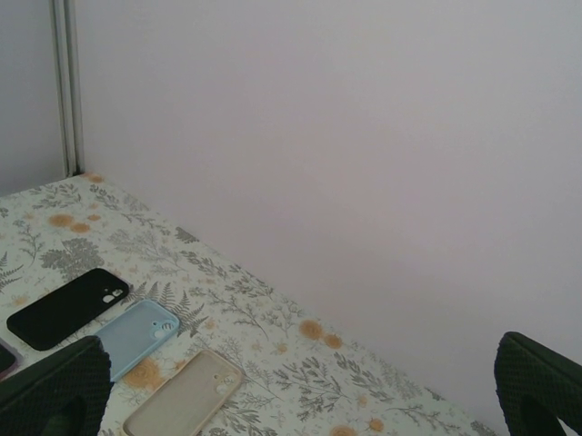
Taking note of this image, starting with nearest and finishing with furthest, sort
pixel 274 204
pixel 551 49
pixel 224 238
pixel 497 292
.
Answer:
pixel 551 49
pixel 497 292
pixel 274 204
pixel 224 238

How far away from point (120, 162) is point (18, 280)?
1.033ft

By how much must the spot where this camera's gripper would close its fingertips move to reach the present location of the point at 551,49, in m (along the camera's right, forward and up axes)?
(0.248, 0.275, 0.198)

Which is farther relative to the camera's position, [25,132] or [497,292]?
[25,132]

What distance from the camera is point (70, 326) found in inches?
21.30

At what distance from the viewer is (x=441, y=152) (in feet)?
1.509

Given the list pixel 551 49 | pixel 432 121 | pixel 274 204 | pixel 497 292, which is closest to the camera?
pixel 551 49

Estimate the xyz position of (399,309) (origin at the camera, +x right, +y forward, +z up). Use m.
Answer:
(0.161, 0.574, -0.135)

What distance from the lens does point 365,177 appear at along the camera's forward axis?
1.729 feet

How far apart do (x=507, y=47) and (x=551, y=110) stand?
77 millimetres

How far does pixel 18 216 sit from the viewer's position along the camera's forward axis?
0.702 meters

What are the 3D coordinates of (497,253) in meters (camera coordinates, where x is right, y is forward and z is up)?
(0.251, 0.466, -0.044)

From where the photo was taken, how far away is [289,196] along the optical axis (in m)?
0.609

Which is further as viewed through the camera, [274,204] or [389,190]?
[274,204]

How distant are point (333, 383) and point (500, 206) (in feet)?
1.102

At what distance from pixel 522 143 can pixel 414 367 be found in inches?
14.51

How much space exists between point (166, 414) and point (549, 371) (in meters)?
0.493

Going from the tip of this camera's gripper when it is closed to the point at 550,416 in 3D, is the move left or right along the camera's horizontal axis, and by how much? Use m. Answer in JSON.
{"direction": "right", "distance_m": 0.050}

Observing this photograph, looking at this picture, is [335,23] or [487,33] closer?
[487,33]

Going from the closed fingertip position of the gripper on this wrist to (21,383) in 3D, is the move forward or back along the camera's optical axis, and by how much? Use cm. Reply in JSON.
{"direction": "back", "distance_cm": 2.5}

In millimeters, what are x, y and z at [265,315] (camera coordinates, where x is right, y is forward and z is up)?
(-41, 645, -161)

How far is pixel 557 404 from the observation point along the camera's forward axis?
0.234ft

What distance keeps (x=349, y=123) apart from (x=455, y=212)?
0.572 ft

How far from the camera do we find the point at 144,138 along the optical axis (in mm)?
748

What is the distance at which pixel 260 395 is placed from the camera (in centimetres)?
52.4

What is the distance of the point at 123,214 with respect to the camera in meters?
0.775

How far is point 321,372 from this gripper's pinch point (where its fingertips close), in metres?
0.522
